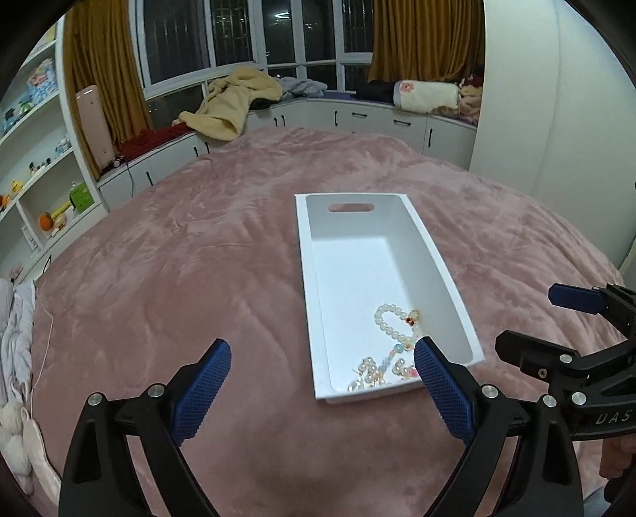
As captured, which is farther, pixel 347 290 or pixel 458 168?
pixel 458 168

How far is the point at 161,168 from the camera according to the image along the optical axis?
1150 millimetres

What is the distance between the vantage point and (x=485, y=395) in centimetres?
6.4

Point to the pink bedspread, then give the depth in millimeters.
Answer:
(178, 278), 383 millimeters

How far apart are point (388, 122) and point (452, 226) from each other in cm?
142.6

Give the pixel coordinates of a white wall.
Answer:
[557, 119]

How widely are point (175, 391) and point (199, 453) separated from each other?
0.254 metres

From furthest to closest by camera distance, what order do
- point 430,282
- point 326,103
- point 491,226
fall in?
point 326,103 > point 491,226 > point 430,282

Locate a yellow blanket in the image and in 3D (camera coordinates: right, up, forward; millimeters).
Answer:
[234,107], at (-611, 1179, 1364)

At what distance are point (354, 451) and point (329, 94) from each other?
8.023 feet

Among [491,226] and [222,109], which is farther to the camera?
[222,109]

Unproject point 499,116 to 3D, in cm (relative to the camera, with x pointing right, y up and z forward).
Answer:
(86.6, 76.3, 75.1)

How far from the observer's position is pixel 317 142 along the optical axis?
80.0 centimetres

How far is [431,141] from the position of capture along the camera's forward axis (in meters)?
1.366

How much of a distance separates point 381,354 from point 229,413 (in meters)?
0.216

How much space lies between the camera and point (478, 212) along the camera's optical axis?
20.24 inches

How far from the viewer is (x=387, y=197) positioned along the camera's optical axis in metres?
0.385

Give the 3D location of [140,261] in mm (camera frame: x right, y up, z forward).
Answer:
(-434, 31, 475)

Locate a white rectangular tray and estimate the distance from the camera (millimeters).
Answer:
[309, 273], 274 millimeters

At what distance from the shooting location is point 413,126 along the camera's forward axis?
137.6 centimetres

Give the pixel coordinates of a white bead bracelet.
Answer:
[388, 322]

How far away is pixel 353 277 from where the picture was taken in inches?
15.60
